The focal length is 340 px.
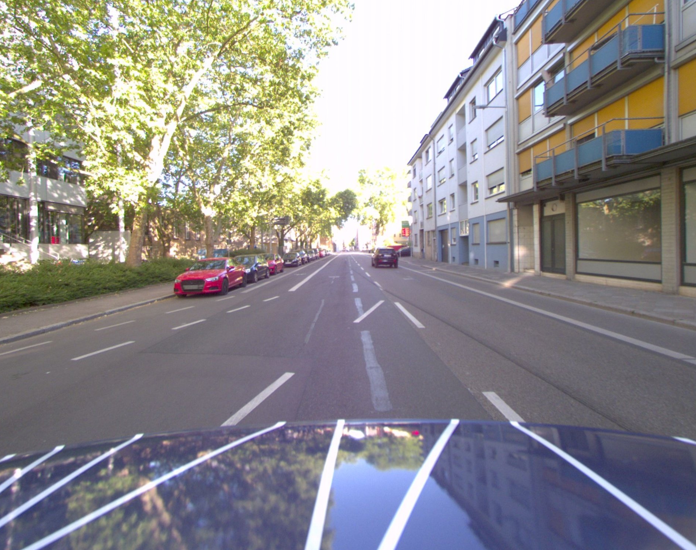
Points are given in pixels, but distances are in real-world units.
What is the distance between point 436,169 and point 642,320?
87.7 feet

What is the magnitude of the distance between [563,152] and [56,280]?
19.2 meters

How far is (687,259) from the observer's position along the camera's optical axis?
8894 millimetres

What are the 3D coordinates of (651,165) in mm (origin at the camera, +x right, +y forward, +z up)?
(7935, 8772, 2876)

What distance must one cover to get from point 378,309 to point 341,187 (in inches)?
1796

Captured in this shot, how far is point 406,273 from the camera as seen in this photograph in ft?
70.8

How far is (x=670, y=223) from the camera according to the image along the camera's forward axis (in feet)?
29.8

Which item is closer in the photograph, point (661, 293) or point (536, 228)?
point (661, 293)

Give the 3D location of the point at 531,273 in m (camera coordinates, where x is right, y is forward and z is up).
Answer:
(8.90, 16.58, 0.14)

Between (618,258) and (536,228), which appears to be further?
(536,228)

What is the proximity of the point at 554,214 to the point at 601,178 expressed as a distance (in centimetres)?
378

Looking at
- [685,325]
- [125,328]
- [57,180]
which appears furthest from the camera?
[57,180]

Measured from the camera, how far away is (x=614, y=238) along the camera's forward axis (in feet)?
42.3

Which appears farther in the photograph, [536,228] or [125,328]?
[536,228]

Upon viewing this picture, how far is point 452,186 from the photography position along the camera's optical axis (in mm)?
27197

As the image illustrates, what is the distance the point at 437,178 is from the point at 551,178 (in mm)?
20463

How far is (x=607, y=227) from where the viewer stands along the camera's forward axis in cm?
1287

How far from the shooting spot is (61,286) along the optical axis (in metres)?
10.6

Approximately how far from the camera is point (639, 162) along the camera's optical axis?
876 centimetres

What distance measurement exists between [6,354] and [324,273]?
17.0 m

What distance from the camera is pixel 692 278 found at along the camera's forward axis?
876 cm

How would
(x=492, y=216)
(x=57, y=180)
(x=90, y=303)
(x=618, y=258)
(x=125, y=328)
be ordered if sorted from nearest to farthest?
(x=125, y=328) < (x=90, y=303) < (x=618, y=258) < (x=492, y=216) < (x=57, y=180)

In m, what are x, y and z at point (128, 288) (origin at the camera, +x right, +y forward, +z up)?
(-8.76, 13.33, -0.52)
